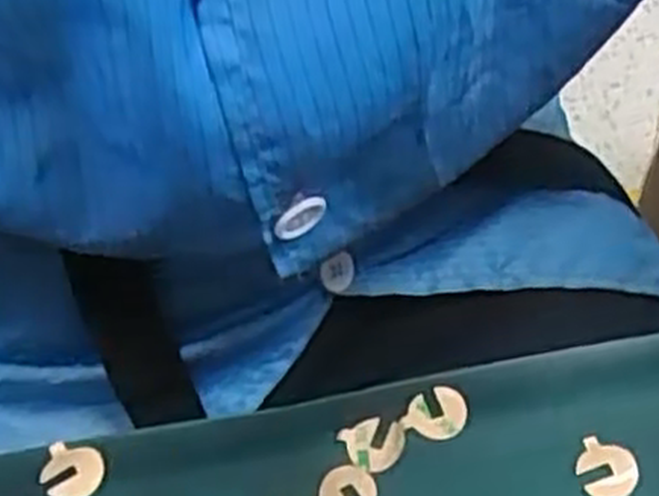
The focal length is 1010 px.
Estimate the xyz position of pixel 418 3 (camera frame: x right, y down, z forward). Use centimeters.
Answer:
(2.4, -6.5, 26.9)

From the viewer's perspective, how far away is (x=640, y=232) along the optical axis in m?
0.514

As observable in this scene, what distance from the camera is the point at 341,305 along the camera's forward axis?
490 mm

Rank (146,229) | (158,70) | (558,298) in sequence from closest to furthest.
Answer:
1. (158,70)
2. (146,229)
3. (558,298)

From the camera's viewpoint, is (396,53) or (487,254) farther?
(487,254)

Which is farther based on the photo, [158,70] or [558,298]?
[558,298]

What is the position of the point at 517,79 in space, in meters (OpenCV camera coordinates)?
(0.066, -0.059, 0.351)

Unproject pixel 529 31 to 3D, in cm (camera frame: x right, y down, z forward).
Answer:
(6.6, -7.2, 33.1)

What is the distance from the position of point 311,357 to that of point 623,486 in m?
0.228

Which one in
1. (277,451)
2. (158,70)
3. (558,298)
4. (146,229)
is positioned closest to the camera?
(158,70)

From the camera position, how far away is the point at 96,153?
31.2 centimetres

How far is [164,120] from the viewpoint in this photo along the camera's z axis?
287 millimetres

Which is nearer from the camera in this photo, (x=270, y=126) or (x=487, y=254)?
(x=270, y=126)

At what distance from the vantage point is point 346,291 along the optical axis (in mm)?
481

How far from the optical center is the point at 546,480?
0.960ft

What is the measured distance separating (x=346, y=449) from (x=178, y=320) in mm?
163

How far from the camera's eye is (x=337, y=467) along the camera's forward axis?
0.301m

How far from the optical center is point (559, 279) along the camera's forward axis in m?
0.485

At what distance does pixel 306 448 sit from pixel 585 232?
245 millimetres

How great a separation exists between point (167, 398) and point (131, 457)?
0.159m

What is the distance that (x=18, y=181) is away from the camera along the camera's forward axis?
32.6 centimetres

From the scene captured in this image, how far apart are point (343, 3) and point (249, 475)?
0.140 metres

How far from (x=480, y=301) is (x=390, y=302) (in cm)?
4.4
